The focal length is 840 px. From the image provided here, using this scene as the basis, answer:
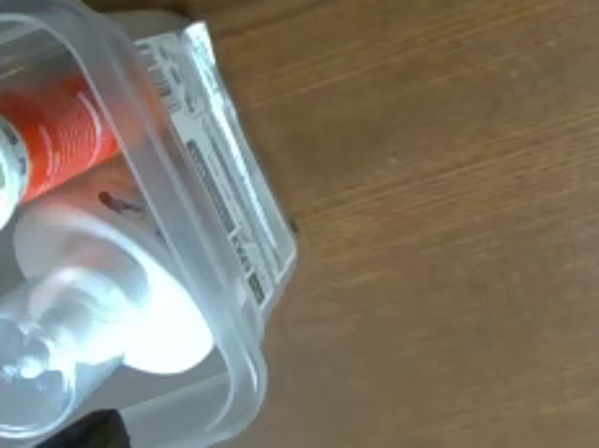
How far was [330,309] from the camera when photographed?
1.125 ft

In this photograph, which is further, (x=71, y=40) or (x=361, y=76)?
(x=361, y=76)

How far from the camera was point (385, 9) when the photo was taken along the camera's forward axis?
0.982ft

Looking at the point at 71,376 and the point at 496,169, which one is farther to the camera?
the point at 496,169

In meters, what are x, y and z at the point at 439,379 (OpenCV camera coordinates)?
(0.057, 0.063, 0.342)

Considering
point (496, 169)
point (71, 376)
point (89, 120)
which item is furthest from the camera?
point (496, 169)

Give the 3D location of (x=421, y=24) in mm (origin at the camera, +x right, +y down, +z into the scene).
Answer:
(44, -72, 298)

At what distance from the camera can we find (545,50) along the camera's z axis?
29.0cm

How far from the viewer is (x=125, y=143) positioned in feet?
0.76

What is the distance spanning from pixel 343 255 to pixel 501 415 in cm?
9.3

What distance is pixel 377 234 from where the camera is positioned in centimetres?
32.8

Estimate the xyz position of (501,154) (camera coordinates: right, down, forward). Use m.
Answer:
(0.075, -0.026, 0.306)

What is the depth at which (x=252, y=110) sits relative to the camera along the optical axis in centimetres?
32.3

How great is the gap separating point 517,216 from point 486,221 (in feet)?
0.04

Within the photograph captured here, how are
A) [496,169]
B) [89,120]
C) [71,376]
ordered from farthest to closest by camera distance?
[496,169], [89,120], [71,376]

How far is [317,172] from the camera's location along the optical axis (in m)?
0.33

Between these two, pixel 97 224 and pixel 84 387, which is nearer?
pixel 84 387

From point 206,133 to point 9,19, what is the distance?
9.0cm

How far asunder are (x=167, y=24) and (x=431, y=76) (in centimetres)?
9.6

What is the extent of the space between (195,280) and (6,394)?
56 mm

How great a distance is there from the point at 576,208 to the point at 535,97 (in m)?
0.05

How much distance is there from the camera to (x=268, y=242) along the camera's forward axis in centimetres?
33.5

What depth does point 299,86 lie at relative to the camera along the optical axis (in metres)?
0.32
